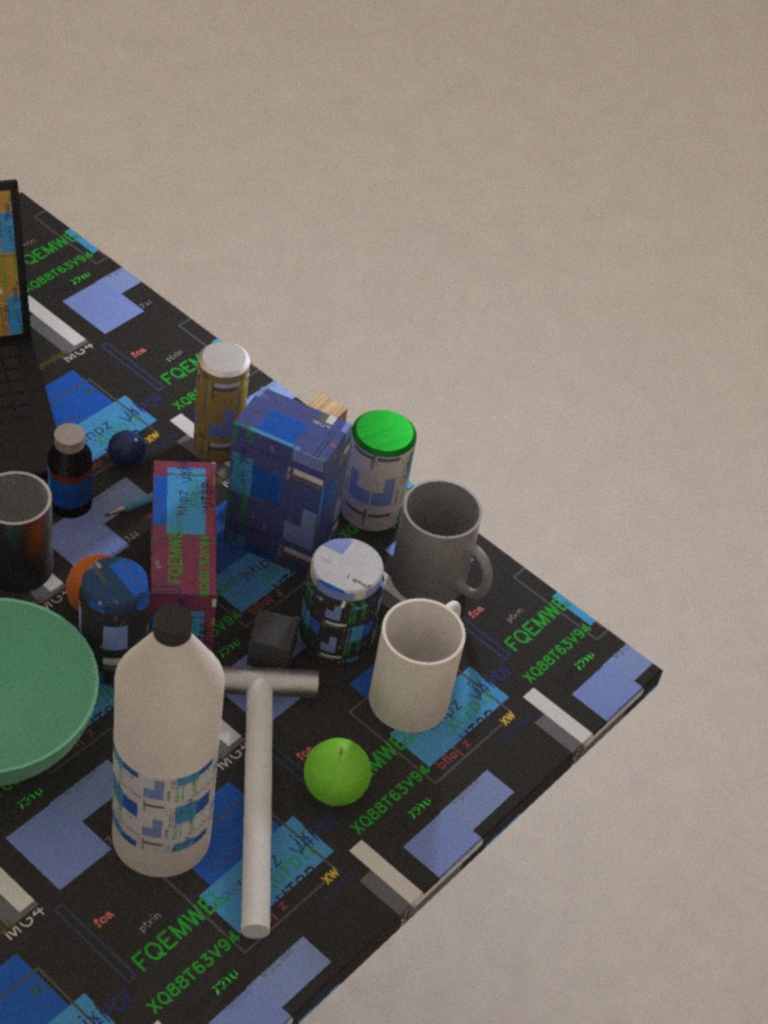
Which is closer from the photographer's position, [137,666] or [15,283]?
[137,666]

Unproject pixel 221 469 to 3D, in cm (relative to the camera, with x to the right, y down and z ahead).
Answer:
(-17.3, -4.5, 192.5)

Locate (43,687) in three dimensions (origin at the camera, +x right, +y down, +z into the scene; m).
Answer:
(-0.319, 0.165, 1.695)

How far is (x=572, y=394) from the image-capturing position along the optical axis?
3140 millimetres

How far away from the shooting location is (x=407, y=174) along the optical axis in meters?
3.499

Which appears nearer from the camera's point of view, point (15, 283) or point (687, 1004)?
point (15, 283)

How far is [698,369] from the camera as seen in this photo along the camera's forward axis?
3223 millimetres

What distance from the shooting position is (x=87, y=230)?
3276 millimetres

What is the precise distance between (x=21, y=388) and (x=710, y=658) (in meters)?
1.272

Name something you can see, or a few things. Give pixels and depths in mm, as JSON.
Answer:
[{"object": "bottle", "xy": [166, 747], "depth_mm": 1442}, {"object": "block", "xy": [272, 640], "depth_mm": 1730}]

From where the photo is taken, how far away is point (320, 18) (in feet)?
12.539

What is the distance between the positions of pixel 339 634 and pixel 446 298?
1.626 metres

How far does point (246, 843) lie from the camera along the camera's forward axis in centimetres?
160.1

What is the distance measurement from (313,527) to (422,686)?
0.211 m

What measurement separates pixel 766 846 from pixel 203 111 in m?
1.840

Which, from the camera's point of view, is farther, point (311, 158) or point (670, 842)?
point (311, 158)

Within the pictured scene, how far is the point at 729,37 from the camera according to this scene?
396.4cm

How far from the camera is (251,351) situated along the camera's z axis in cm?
311.5
